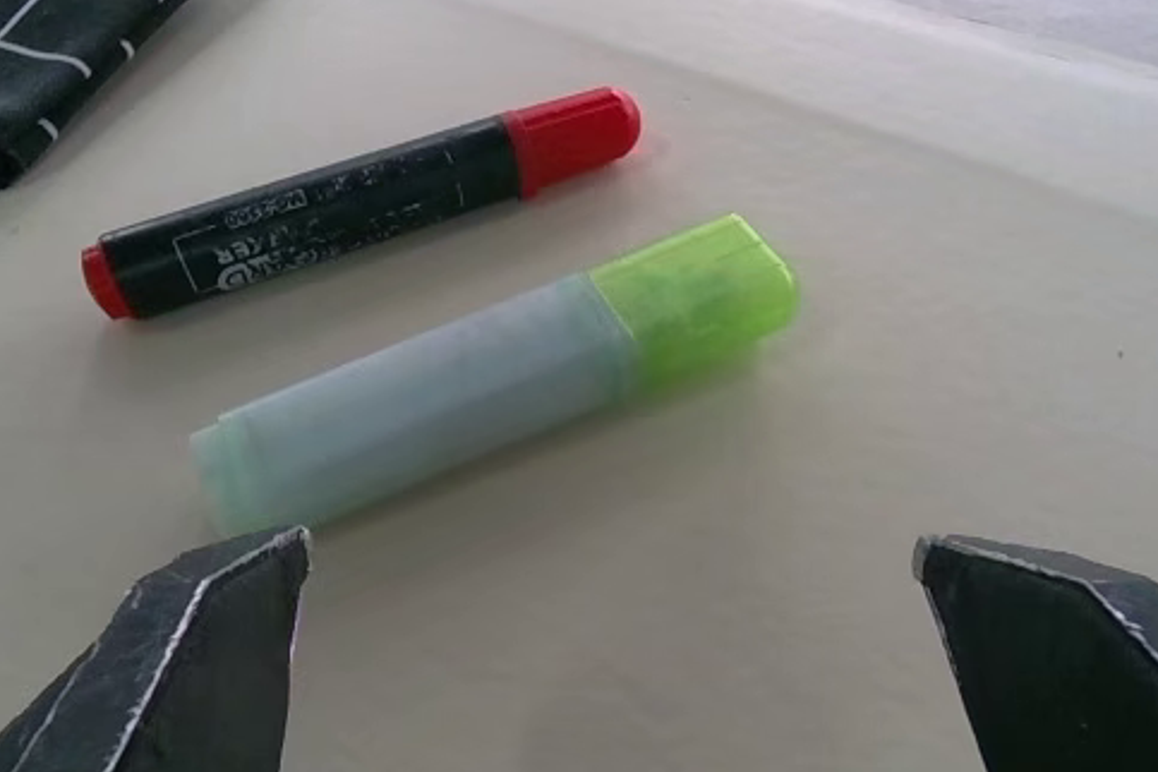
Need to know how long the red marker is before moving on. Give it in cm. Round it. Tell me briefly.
Maybe 12 centimeters.
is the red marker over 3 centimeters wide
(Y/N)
N
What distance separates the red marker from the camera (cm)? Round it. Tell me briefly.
19 centimeters, roughly.
